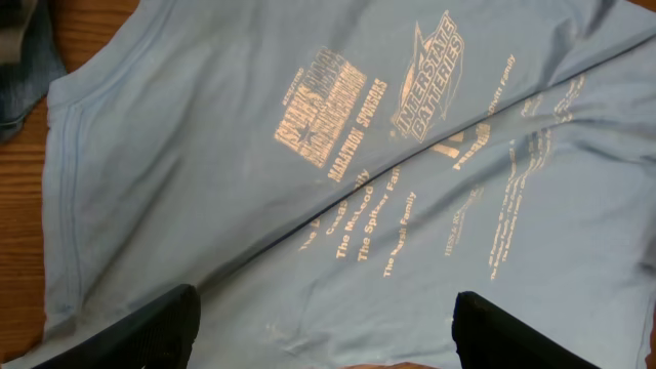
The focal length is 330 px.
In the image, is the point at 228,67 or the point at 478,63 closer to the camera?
the point at 228,67

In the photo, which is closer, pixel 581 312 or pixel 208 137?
pixel 208 137

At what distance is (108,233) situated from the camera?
0.249 m

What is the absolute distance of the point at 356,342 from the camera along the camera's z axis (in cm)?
31.1

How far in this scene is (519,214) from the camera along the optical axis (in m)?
0.352

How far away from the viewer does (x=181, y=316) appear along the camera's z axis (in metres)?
0.085

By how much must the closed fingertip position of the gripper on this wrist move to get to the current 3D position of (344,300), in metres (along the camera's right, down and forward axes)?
(0.015, 0.072, 0.210)

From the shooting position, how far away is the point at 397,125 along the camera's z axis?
0.306 m

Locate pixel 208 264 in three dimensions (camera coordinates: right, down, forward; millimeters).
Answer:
(-98, 65, 270)

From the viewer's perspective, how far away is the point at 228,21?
261mm

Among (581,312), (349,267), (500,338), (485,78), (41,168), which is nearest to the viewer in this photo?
(500,338)

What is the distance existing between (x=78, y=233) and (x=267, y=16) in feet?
0.722

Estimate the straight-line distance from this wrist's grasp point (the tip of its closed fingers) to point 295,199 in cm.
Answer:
19.4

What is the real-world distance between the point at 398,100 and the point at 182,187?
199 mm

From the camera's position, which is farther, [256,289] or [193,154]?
[256,289]

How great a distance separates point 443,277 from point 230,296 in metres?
0.204

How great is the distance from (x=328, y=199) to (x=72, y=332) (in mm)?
221

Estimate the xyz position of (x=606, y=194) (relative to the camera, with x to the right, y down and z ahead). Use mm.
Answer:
(323, 10, 384)

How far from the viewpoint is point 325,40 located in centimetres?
28.2

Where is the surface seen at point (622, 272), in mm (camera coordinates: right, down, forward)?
(357, 105, 400)

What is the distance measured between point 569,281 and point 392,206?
0.245 meters

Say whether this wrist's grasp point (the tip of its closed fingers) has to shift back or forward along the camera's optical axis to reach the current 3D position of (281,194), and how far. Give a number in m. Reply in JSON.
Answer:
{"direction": "forward", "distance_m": 0.187}

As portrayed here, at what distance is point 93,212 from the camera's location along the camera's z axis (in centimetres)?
24.6

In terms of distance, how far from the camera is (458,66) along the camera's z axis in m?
0.319

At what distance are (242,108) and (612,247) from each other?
44.8cm

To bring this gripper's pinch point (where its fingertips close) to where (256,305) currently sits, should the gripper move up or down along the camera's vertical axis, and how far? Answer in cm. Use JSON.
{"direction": "down", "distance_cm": 6.9}

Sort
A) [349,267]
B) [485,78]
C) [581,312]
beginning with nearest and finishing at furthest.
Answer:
[349,267], [485,78], [581,312]
